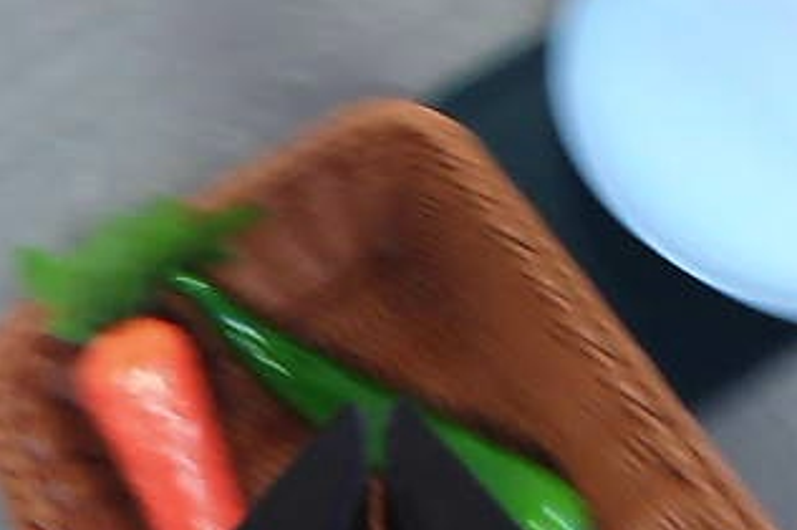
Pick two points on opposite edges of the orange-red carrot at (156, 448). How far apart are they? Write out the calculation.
True size ≈ 3.6 cm
Opposite edges: (119, 468), (218, 417)
Size in the image = √((218 - 119)² + (468 - 417)²) = 111 px
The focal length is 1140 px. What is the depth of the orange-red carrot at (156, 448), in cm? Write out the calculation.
Depth = focal length · true size / size in the image = 1140 · 3.6 / 111 = 37.0 cm
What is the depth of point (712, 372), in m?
0.42
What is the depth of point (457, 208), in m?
0.41
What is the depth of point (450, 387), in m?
0.43
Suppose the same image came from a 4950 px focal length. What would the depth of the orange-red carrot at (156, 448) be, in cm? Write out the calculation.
Depth = focal length · true size / size in the image = 4950 · 3.6 / 111 = 160.5 cm
